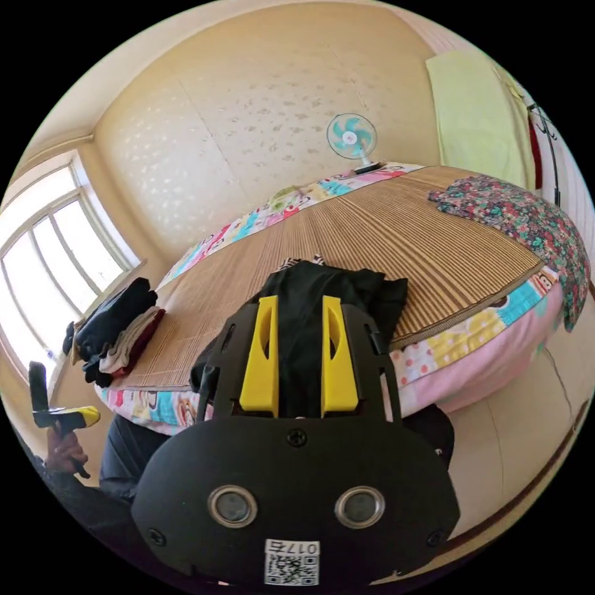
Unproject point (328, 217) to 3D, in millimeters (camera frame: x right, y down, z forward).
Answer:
(130, -332, 677)

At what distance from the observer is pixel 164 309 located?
2.483ft

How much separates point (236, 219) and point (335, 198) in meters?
1.272

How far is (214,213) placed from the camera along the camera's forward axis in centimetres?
168.8

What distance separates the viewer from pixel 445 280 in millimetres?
239

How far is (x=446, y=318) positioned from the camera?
0.195 meters

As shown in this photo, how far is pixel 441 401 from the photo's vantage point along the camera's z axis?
0.150m

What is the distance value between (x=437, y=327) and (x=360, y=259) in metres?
0.236

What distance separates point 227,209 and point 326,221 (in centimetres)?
148.7

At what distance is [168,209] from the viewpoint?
1.584 metres

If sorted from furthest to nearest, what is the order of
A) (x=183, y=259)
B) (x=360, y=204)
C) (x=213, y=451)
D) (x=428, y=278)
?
(x=183, y=259) > (x=360, y=204) > (x=428, y=278) > (x=213, y=451)

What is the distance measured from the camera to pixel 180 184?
1.435 metres

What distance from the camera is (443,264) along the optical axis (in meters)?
0.266

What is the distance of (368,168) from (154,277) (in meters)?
2.562

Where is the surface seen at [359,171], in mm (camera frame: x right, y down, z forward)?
(520, -1063, 1203)

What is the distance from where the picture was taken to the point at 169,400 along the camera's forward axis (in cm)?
30.5

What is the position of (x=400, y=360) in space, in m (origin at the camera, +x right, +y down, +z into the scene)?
(0.135, 0.081, 0.197)

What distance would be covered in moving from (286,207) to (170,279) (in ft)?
3.632

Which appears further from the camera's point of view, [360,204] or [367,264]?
[360,204]

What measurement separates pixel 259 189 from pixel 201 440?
1939 millimetres

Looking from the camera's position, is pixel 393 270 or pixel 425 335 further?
pixel 393 270

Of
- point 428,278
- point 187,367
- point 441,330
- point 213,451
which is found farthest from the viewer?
point 187,367
